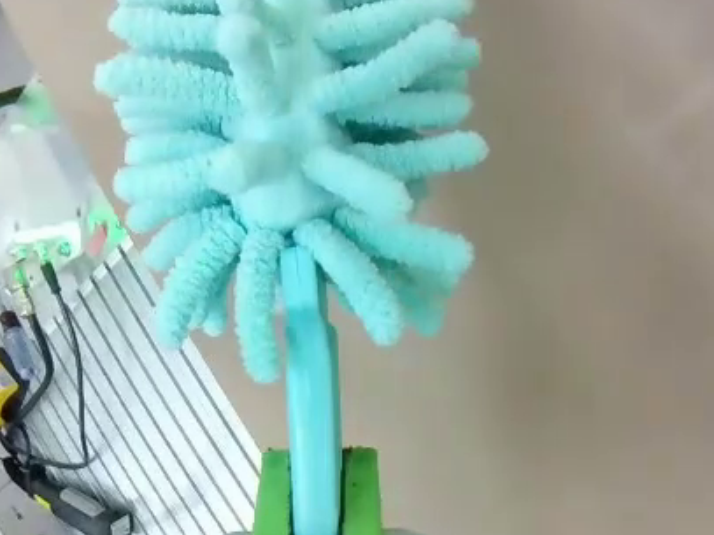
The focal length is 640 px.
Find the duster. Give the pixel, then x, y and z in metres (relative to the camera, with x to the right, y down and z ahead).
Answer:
(285,121), at (-0.011, -0.024, 0.101)

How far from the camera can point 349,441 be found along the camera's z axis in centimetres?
40.8

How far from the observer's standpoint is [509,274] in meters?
0.354

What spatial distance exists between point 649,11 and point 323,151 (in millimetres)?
286

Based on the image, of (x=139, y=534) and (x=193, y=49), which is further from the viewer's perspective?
(x=139, y=534)

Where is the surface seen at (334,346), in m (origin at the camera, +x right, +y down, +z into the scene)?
(-0.004, 0.014, 0.112)

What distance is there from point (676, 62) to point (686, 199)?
7.4 cm

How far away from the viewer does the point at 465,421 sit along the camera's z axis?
375 millimetres

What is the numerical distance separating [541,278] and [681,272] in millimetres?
80

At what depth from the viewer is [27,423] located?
75.4cm

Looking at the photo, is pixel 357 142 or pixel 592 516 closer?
pixel 357 142

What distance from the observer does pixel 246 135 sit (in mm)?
102

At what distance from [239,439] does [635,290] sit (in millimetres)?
431

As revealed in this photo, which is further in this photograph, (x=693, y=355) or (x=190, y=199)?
(x=693, y=355)

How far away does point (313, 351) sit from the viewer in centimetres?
11.0

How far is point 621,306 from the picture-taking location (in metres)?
0.329

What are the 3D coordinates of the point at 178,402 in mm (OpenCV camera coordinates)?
(-190, 142, 644)

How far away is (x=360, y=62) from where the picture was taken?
4.16 inches
